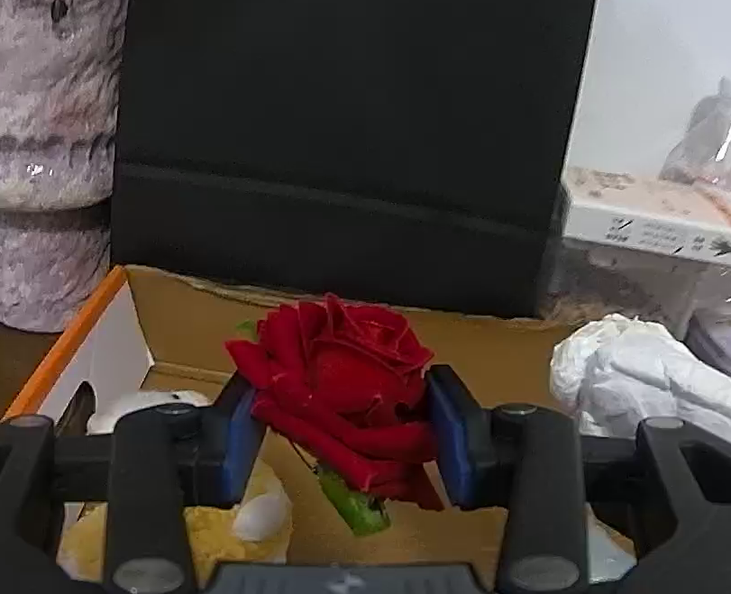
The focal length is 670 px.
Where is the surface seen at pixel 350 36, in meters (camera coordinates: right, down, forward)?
(-0.008, -0.136, 0.333)

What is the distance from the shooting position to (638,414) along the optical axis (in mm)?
157

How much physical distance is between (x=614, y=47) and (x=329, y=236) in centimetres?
25.2

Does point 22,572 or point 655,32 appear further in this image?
point 655,32

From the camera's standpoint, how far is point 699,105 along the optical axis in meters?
0.450

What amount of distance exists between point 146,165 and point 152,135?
18mm

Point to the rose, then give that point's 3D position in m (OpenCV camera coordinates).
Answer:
(343,380), at (-0.004, 0.017, 0.135)

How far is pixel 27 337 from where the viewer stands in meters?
0.411

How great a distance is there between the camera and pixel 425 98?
34.4 centimetres

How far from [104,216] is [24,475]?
1.178 feet

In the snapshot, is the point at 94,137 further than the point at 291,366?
Yes

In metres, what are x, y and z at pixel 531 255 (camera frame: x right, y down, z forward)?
(0.095, -0.023, 0.376)

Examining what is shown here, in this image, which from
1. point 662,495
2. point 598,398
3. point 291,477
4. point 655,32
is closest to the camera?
point 662,495

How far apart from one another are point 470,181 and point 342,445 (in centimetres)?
25.7

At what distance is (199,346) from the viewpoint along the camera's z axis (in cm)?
39.7

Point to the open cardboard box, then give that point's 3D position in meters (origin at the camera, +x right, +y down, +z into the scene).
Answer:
[190, 326], at (-0.103, 0.019, 0.390)

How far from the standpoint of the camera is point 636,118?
460 millimetres

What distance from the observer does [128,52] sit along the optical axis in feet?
1.111

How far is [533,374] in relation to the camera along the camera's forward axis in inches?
15.90
